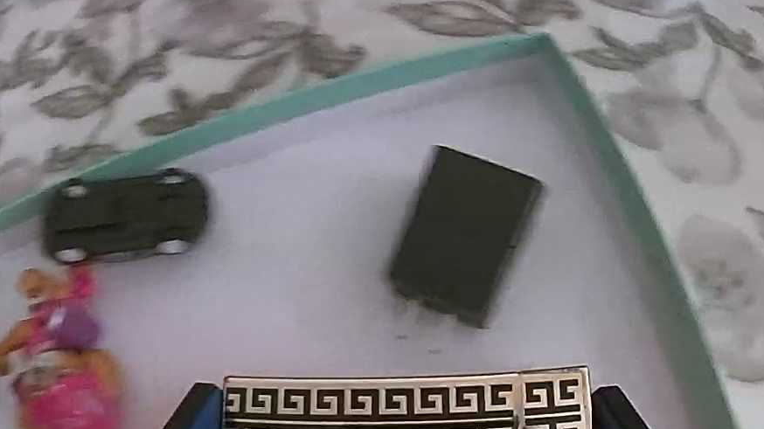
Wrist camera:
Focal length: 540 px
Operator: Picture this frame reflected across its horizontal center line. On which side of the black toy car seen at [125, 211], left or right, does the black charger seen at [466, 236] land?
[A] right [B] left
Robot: A
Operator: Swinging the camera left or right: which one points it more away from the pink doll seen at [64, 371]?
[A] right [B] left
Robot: A
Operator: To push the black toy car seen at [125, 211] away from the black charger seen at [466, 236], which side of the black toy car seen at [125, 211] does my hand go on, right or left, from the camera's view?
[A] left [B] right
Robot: B
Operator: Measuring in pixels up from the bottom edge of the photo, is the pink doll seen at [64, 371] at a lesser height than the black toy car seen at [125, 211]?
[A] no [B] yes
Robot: B
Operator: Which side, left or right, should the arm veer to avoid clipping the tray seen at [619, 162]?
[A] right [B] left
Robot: B
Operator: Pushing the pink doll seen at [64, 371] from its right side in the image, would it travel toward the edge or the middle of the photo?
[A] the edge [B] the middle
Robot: A
